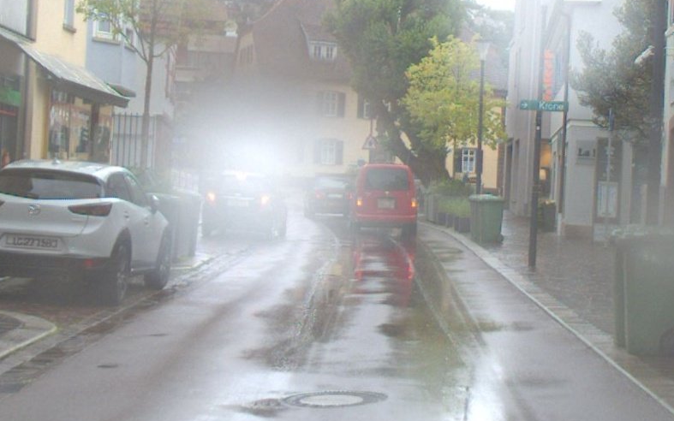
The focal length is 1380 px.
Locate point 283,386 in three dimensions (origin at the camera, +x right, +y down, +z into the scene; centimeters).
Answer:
(-39, 123, 1025)

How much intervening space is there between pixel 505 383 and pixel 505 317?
16.6 ft

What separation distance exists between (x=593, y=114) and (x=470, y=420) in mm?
29291

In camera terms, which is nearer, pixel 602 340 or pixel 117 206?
pixel 602 340

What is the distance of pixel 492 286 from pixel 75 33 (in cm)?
1688

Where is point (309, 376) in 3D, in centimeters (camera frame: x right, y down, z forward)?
(-21, 122, 1079)

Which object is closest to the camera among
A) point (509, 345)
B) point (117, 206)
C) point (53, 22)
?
point (509, 345)

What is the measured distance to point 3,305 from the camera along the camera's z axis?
1522 centimetres

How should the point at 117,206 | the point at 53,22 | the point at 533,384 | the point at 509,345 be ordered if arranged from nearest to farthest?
the point at 533,384 → the point at 509,345 → the point at 117,206 → the point at 53,22

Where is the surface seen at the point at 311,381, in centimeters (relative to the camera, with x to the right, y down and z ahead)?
(-19, 122, 1041)

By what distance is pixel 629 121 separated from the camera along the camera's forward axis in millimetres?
32782

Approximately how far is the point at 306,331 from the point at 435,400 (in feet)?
13.6

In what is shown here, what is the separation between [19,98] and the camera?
29653 mm

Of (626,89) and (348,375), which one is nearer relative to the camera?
(348,375)

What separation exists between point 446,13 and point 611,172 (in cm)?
2644

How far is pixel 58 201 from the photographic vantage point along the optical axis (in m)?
15.4

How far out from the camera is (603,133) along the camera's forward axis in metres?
37.4

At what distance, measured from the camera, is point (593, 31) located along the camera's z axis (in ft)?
122

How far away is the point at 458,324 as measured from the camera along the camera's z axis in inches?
1830

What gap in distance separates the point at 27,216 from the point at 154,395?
635 centimetres

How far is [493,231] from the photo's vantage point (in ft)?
111

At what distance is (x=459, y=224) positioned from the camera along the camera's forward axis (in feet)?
133
